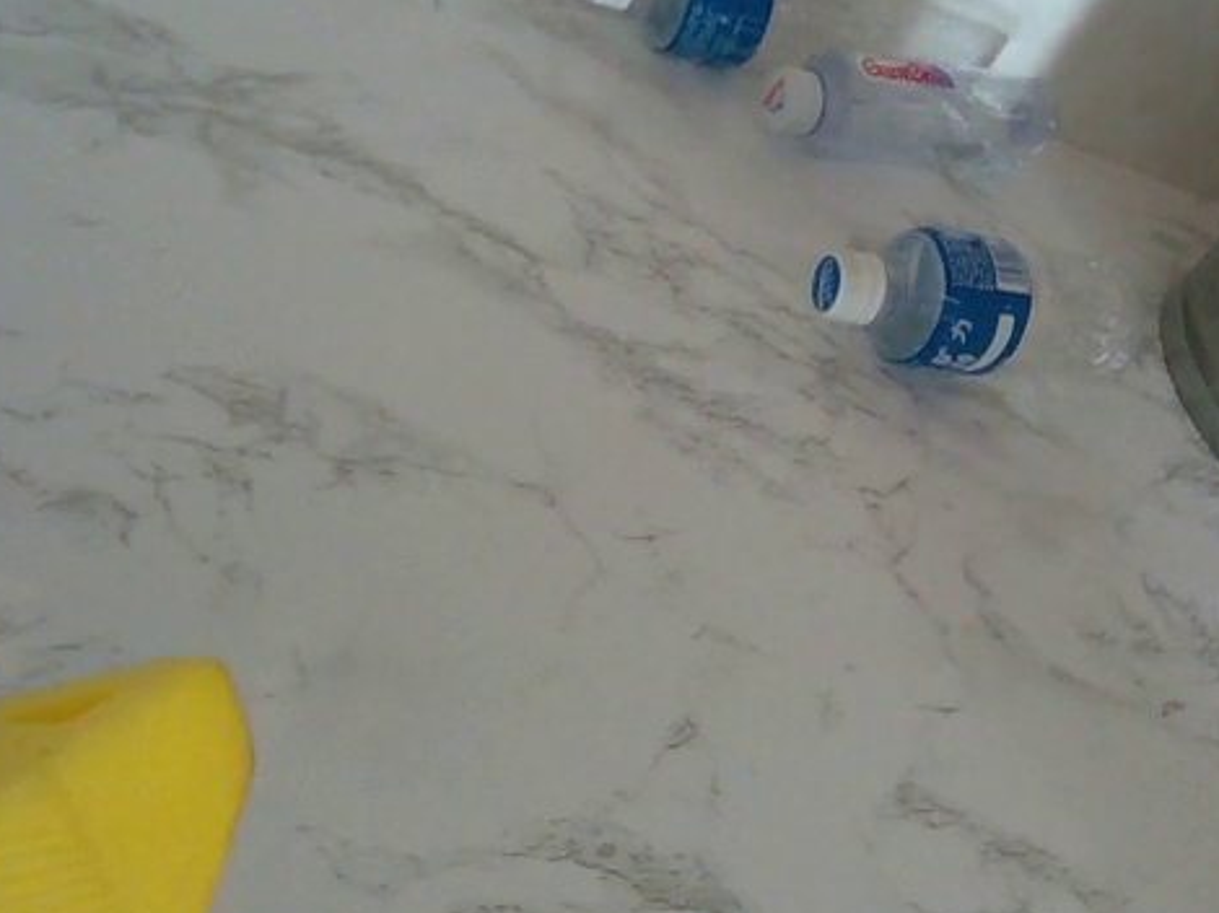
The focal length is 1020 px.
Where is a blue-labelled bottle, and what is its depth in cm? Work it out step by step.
Location: (945, 302)
Edges: (812, 279), (1031, 312)
Span in the image = sqrt((1031 - 812)^2 + (312 - 279)^2) = 221 px
Actual span: about 9.7 cm
Depth = focal length * actual span / span in the image = 1020 * 9.7 / 221 = 44.8 cm
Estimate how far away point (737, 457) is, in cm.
40.6
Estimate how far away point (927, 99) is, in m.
0.530
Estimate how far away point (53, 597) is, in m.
0.276
